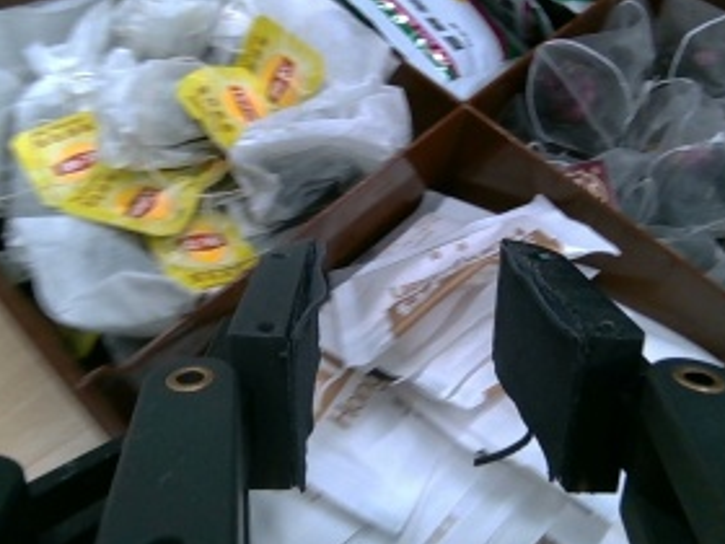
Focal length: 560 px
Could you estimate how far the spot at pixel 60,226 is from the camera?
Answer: Roughly 13.9cm
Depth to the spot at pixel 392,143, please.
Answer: Roughly 15.8cm
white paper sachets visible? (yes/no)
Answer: Yes
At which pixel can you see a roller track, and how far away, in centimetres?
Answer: Not in frame
